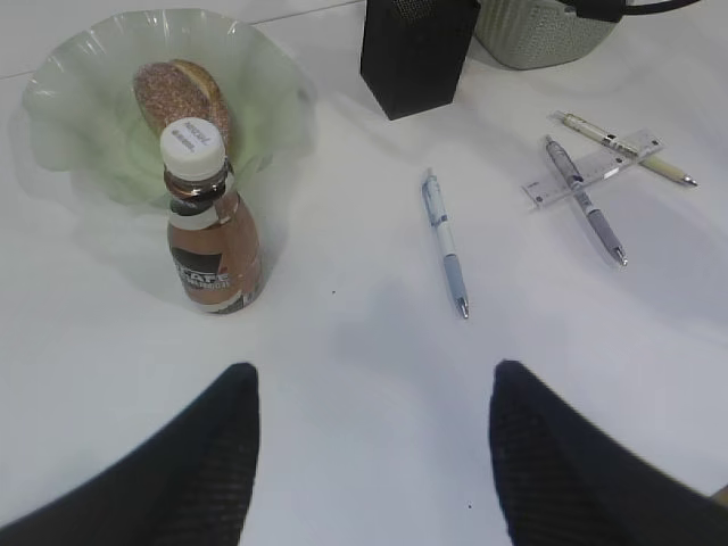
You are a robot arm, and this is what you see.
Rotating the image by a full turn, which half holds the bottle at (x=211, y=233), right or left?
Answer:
left
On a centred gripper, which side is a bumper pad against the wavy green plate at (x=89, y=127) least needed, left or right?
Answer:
right
